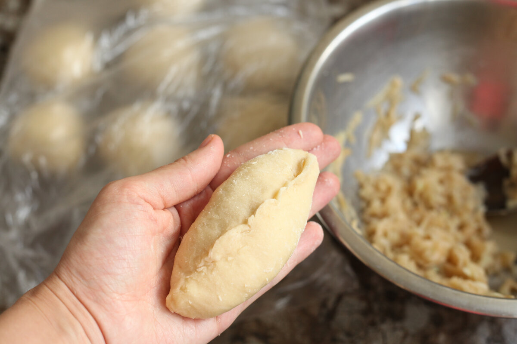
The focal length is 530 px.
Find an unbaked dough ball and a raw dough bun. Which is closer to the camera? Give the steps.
Unbaked dough ball: pixel (139, 139), depth ≈ 41.7 cm
Raw dough bun: pixel (244, 233), depth ≈ 28.4 cm
Comparison: 28.4 < 41.7
Closer to the camera: raw dough bun
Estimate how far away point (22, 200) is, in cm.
41.5
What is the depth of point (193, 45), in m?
0.459
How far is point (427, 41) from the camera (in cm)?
42.6
